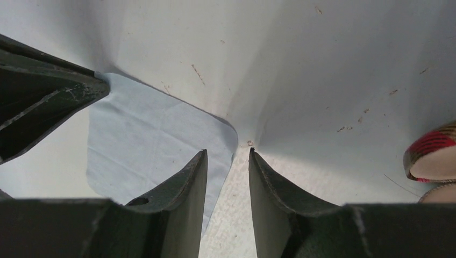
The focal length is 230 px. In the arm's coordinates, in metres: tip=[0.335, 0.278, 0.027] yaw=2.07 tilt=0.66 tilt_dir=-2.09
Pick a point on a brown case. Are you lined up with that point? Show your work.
Brown case: pixel (433, 156)
Spot straight below the gripper: (235, 146)
Gap right in the picture ~ 0.094 m
Gap up in the picture ~ 0.028 m (as if seen from straight overhead; perspective puts the point's pixel below the landing spot)
Picture right, in the arm's axes = (cos(yaw), sin(yaw)) = (cos(2.07), sin(2.07)) = (-0.479, 0.878)
Picture up, in the arm's axes = (-sin(yaw), cos(yaw)) = (-0.878, -0.479)
Move = gap right * picture right + gap up * picture up = 0.094 * (-0.479, 0.878) + 0.028 * (-0.878, -0.479) = (-0.070, 0.069) m
New position = tip + move = (0.335, 0.278) + (-0.070, 0.069) = (0.265, 0.347) m
Distance to move = sqrt((-0.070)**2 + 0.069**2) = 0.098 m
Lined up (within 0.02 m)? 0.098 >= 0.02, so no
